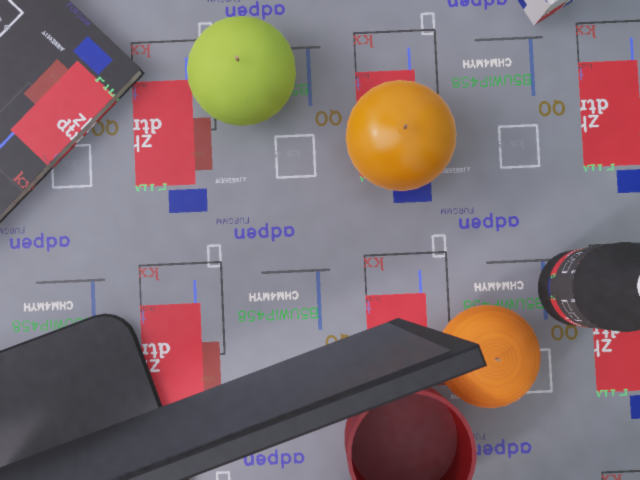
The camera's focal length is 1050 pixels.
In terms of distance to the camera, which is greater: the spot at pixel [63, 474] or the spot at pixel [562, 287]?
The spot at pixel [562, 287].
Camera-to-spot at pixel [524, 323] range? Give it in centimetres. Roughly is fine.
78 cm.
Give me the range from the camera to the spot at pixel [568, 95]. Give it in centimetres. Roughly is fine.
84 cm.
What distance is the spot at pixel [365, 192] from the camera at? Give it in centimetres. Roughly is fine.
84 cm.
